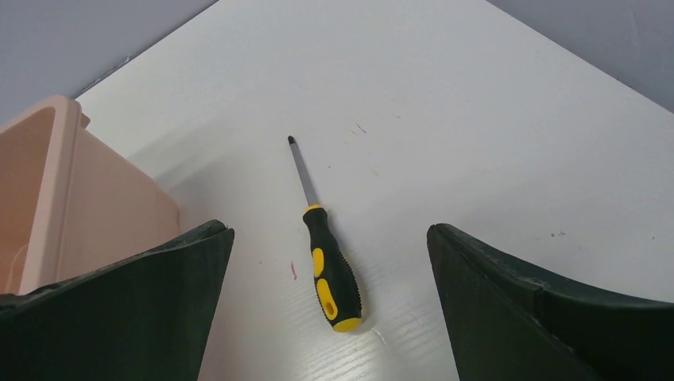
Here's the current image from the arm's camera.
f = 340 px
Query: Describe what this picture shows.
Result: A screwdriver with a black and yellow handle lies on a white surface between two dark gripper fingers, with part of a tan bin at the left.
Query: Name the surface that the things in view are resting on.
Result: A white tabletop
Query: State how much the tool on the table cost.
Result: Can't tell from the photo
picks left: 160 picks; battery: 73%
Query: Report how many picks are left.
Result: There are 160 picks left.
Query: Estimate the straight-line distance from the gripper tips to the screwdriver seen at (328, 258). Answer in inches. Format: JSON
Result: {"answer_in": 4}
